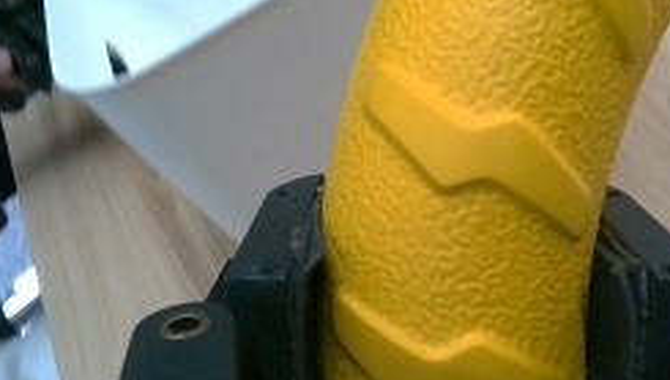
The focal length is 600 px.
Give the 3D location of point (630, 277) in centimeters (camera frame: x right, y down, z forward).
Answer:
(3.6, 1.1, 6.9)

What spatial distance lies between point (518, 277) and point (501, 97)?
21mm

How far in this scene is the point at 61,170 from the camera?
480mm

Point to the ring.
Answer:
[471,200]

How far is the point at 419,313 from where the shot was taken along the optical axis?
0.069 metres

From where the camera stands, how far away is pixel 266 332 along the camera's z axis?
0.238 feet

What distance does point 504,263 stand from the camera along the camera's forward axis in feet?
0.216

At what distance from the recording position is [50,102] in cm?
56.1

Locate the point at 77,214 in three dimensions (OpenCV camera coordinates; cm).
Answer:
(-17.8, 1.7, 43.5)

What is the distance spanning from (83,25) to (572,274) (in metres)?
0.267

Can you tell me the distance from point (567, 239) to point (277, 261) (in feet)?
0.115

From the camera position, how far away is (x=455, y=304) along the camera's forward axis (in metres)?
0.067

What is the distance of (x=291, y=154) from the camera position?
0.801 ft

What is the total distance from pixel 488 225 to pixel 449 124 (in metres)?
0.012

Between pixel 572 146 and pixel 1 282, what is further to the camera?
pixel 1 282

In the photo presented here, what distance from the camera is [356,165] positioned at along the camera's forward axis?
0.073 metres

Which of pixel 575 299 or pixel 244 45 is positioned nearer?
pixel 575 299

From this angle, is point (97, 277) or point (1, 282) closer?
point (97, 277)
